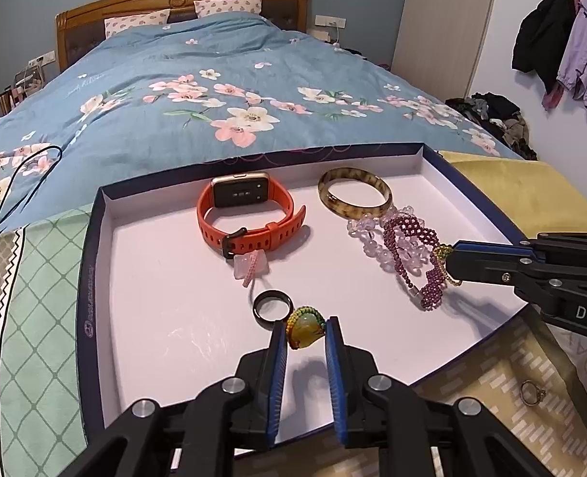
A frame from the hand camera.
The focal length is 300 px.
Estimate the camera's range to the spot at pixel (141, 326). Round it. I'd say 14 centimeters.
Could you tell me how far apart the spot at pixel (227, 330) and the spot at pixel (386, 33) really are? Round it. About 273 centimeters apart.
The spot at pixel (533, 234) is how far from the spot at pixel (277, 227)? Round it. 27 centimeters
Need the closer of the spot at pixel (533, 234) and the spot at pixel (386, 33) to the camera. Pretty sure it's the spot at pixel (533, 234).
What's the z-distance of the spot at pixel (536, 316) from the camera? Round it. I'd say 17 centimeters.
